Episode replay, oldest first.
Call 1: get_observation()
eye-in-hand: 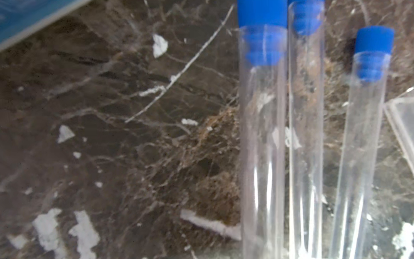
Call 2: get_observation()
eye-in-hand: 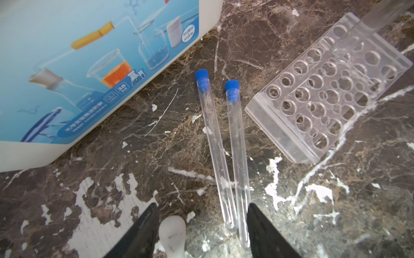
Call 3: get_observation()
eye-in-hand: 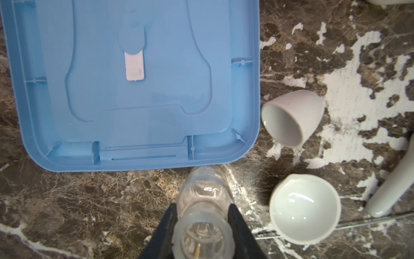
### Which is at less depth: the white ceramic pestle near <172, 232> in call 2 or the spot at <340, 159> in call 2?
The closer one is the white ceramic pestle near <172, 232> in call 2.

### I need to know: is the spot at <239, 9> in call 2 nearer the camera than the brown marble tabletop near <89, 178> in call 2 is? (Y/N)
N

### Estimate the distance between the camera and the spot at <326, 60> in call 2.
It's 142 mm away.

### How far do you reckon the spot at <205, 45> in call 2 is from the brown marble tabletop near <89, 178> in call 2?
Around 202 mm, point to point.

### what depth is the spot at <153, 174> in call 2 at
About 159 mm.

